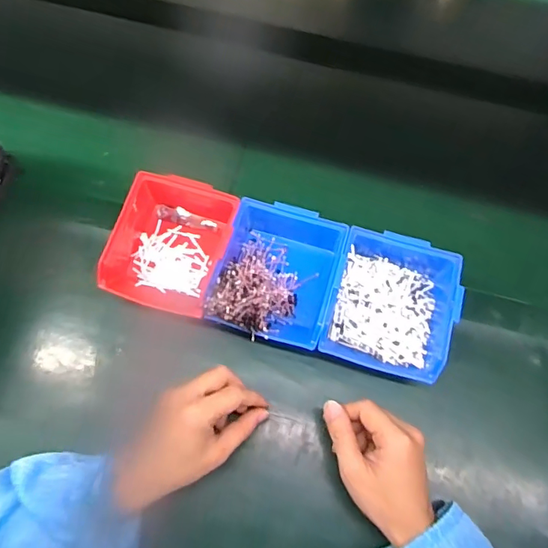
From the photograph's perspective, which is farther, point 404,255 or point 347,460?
point 404,255

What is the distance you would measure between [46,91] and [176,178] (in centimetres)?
102.9

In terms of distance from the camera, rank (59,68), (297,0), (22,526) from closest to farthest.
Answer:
(22,526) < (297,0) < (59,68)

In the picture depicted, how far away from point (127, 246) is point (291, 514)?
335 mm

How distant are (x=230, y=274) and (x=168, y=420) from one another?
14.8 centimetres

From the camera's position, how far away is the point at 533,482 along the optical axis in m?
0.460

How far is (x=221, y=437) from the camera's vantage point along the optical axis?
444 mm

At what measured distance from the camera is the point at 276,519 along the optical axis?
18.10 inches

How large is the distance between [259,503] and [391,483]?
0.447ft

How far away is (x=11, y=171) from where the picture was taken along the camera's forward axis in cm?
56.6

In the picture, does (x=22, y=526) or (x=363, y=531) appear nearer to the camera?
(x=22, y=526)

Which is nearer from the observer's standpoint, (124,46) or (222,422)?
(222,422)

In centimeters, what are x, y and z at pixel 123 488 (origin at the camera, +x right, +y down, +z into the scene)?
(-13.3, 19.0, 41.5)

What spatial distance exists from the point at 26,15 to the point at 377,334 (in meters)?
1.237

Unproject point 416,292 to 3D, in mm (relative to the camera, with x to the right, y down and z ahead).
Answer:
(156, 20, 516)

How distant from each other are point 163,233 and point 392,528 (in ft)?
1.260

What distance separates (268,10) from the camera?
3.727ft

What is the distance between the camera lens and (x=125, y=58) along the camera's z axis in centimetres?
134.4

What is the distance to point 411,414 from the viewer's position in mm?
492

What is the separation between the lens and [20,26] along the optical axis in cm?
119.1

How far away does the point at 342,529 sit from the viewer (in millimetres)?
458

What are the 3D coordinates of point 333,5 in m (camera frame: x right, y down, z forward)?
(0.138, -0.625, 1.094)

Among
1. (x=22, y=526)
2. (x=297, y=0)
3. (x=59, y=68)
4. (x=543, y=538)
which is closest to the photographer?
(x=22, y=526)
